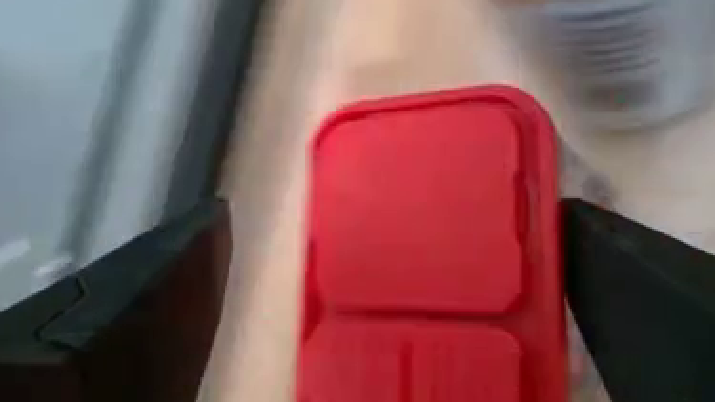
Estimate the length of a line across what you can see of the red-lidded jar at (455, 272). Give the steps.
Real size ≈ 3.8 cm
Opposite edges: (306, 272), (559, 272)
Size in the image = 559 − 306 = 253 px
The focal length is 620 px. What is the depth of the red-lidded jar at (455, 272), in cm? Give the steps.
Depth = focal length × real size / size in the image = 620 × 3.8 / 253 = 9.3 cm
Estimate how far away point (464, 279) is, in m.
0.087
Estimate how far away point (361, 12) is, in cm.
22.5
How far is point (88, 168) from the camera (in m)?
1.497
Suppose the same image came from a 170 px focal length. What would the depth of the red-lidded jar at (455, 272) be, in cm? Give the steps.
Depth = focal length × real size / size in the image = 170 × 3.8 / 253 = 2.6 cm
